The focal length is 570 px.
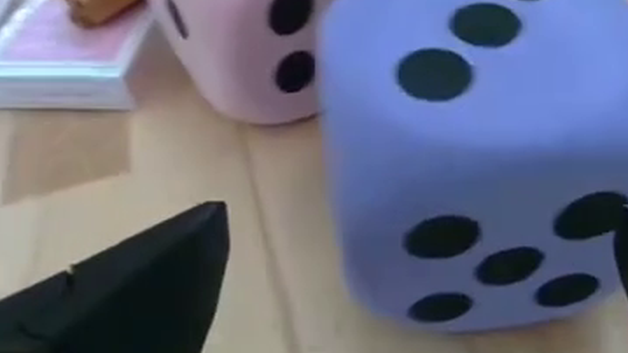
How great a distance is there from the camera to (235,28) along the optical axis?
18.5cm

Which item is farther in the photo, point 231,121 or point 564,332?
point 231,121

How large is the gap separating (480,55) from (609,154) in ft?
0.109

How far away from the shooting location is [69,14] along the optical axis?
0.818 ft

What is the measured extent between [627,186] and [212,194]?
5.44 inches

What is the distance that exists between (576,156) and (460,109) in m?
0.025

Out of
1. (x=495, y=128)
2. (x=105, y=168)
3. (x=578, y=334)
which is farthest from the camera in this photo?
(x=105, y=168)

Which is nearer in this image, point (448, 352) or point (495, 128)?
point (495, 128)

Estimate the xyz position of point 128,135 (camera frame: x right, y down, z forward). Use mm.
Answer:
(-72, -17, 233)

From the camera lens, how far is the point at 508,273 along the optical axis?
0.133m

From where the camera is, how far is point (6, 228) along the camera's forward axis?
0.690ft

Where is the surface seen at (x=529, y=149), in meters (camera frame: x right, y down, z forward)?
(0.042, -0.005, 0.107)

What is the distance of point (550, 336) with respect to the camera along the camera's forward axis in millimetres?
160

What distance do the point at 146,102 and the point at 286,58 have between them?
7.6 centimetres

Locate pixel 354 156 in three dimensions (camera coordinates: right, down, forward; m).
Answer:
(0.008, -0.004, 0.115)

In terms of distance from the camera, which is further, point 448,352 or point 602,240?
point 448,352

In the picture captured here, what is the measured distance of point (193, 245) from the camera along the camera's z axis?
0.305 feet

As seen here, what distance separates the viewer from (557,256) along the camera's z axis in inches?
5.10

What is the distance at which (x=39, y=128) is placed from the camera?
241 mm

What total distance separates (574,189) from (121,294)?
0.285 ft

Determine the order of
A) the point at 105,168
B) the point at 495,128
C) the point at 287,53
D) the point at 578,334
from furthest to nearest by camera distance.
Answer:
the point at 105,168 > the point at 287,53 > the point at 578,334 > the point at 495,128

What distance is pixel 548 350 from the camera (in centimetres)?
15.7
